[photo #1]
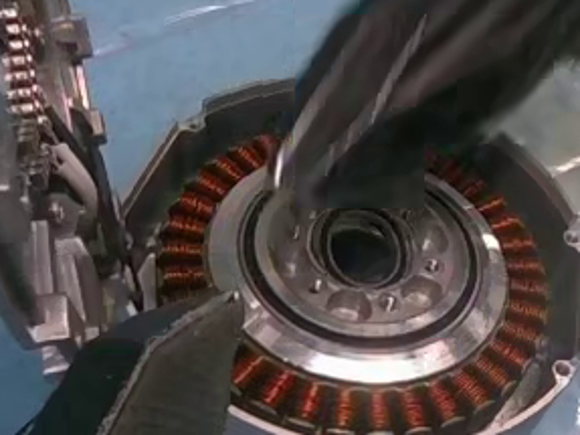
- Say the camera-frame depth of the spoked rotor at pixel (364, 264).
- 15.4 centimeters
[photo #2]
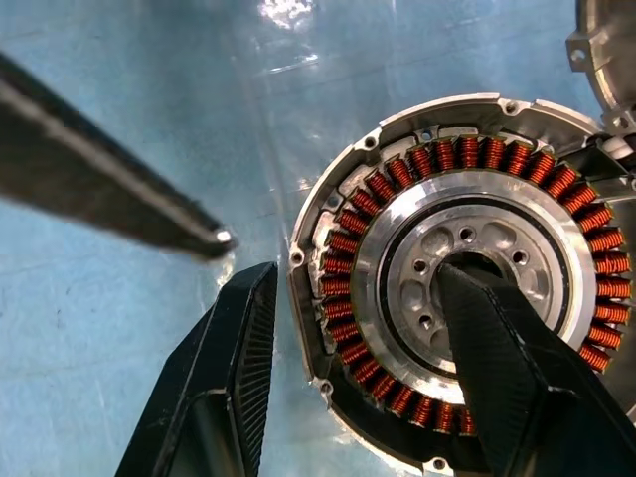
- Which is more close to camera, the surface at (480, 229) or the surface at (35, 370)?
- the surface at (480, 229)
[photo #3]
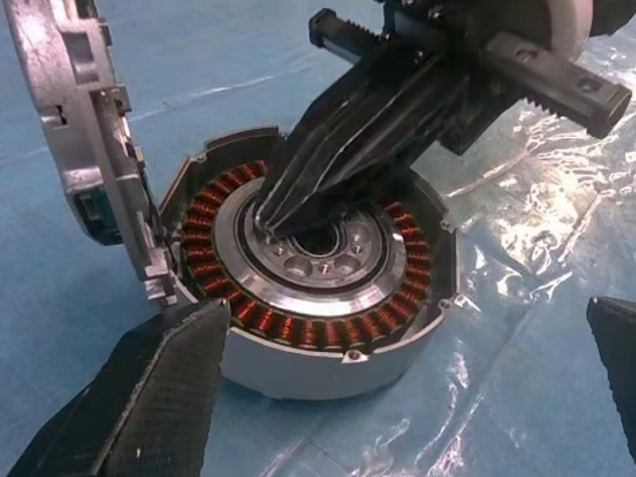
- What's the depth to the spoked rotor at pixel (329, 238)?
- 15.7 centimeters
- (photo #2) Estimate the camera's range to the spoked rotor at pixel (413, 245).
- 10.5 centimeters
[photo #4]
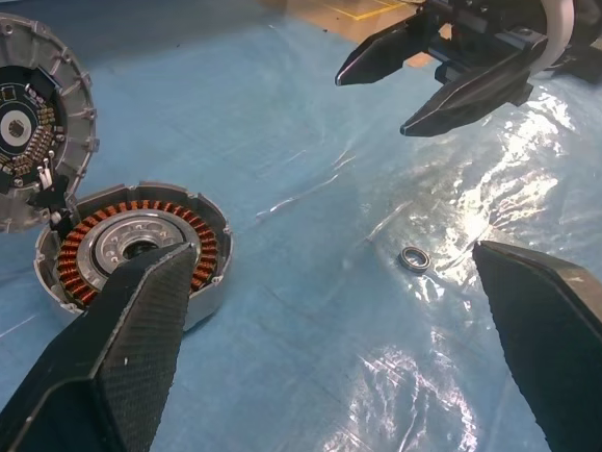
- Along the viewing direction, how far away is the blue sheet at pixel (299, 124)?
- 38.6 centimeters
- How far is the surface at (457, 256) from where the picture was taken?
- 28.6 centimeters
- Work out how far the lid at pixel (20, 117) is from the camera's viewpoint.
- 17.3 centimeters
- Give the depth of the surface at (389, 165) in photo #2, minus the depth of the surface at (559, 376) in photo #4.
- 3.4 centimeters
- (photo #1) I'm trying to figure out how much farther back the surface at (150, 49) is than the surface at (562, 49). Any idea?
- 10.4 centimeters
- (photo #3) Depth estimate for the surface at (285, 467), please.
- 13.8 centimeters
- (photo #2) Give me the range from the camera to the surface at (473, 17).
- 12.1 centimeters
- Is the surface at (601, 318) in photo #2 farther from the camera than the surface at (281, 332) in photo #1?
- no
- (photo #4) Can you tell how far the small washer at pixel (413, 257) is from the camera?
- 27.7 centimeters
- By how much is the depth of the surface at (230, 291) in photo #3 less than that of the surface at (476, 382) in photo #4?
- 7.3 centimeters
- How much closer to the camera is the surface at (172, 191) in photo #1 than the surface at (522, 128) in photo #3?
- 12.8 centimeters
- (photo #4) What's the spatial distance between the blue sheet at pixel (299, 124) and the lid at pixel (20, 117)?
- 25.0 centimeters
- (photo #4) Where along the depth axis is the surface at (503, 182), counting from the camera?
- 36.9 centimeters
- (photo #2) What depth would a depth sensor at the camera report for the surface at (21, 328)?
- 13.8 centimeters
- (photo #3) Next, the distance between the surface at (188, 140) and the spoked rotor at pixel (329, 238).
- 9.9 centimeters
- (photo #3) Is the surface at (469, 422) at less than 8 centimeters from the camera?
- no
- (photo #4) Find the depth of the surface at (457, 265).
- 28.0 centimeters
